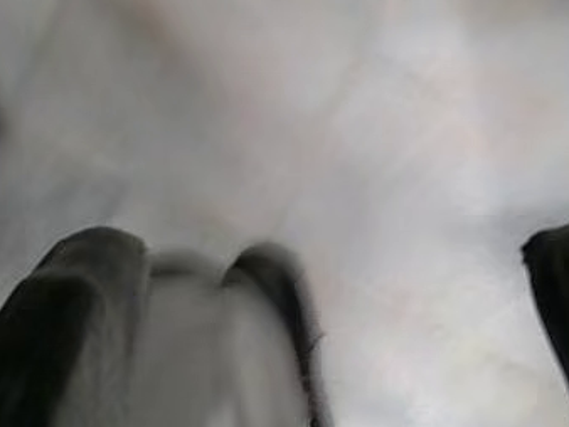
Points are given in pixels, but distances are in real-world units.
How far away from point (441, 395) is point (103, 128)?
0.400 meters

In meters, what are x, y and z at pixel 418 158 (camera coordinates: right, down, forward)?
(0.121, -0.050, 0.620)

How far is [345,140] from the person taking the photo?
0.621m

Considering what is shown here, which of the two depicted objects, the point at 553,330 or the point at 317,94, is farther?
the point at 317,94

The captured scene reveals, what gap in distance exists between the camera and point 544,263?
100 millimetres

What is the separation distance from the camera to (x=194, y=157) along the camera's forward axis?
2.057ft

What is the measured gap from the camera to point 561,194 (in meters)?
0.622

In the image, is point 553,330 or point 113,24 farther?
point 113,24

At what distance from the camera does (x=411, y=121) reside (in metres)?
0.618

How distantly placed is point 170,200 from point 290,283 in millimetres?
135

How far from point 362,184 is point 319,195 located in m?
0.041

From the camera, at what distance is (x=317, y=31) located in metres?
0.613

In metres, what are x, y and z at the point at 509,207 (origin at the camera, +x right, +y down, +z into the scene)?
(0.202, -0.006, 0.623)

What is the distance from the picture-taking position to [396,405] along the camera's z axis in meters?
0.633

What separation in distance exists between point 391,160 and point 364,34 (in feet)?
0.384

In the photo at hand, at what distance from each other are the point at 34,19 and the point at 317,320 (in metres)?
0.391

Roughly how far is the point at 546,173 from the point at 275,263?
256 millimetres

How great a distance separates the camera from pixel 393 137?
619mm

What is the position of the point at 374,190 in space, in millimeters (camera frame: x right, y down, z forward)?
(82, -22, 623)

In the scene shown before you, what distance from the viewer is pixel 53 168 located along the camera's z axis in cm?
63.7

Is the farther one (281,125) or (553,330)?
(281,125)
